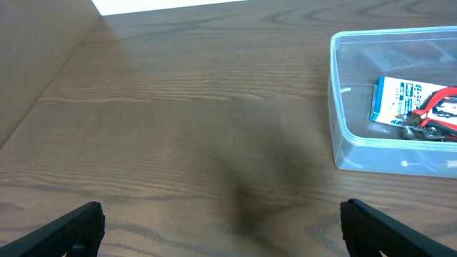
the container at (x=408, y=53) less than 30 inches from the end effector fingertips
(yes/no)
Yes.

